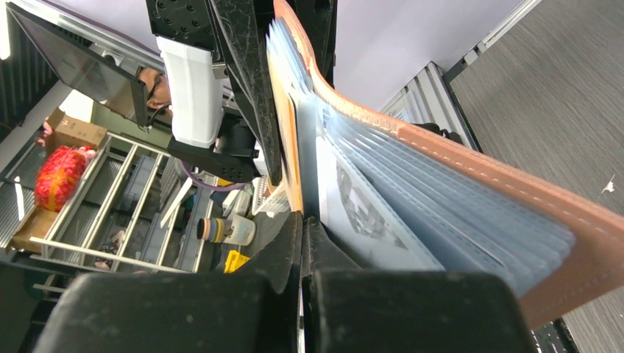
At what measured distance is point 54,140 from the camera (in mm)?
3519

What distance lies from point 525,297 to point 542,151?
436 millimetres

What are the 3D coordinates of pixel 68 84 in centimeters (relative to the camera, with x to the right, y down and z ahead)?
(-54.9, -22.1, 72.3)

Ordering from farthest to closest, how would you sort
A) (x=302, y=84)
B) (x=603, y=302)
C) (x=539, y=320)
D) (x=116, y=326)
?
(x=603, y=302) > (x=302, y=84) > (x=539, y=320) > (x=116, y=326)

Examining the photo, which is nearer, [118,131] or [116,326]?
[116,326]

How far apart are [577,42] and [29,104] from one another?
4839 mm

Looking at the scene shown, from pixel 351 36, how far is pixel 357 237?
0.615 metres

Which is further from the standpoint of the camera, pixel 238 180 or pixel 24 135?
pixel 24 135

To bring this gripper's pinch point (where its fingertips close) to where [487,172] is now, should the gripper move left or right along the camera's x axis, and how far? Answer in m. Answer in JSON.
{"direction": "right", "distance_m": 0.040}

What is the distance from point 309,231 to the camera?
11.5 cm

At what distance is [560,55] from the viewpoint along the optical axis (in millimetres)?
433

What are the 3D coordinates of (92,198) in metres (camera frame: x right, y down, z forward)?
(-2.426, 0.199, 3.546)

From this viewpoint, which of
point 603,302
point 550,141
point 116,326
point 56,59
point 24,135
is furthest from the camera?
point 24,135

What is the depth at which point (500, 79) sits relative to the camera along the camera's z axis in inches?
19.91

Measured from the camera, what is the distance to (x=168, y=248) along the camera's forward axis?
3572 mm

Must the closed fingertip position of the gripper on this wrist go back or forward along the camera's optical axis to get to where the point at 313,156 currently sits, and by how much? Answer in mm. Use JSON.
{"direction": "back", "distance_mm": 33}

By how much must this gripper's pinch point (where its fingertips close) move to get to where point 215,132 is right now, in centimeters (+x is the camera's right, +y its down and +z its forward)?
(-11.7, -8.0, 26.4)

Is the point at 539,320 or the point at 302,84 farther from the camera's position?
the point at 302,84

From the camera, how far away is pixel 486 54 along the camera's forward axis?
0.550 metres

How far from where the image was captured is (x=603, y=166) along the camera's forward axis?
0.346 metres

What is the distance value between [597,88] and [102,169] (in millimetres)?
4380

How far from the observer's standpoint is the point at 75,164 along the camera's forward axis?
334.6 centimetres

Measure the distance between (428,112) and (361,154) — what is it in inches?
23.28

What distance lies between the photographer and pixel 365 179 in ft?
0.306

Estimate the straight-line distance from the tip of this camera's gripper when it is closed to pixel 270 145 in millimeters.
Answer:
38

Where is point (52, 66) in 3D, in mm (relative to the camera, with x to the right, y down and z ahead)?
(-520, -232, 641)

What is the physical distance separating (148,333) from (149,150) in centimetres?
451.9
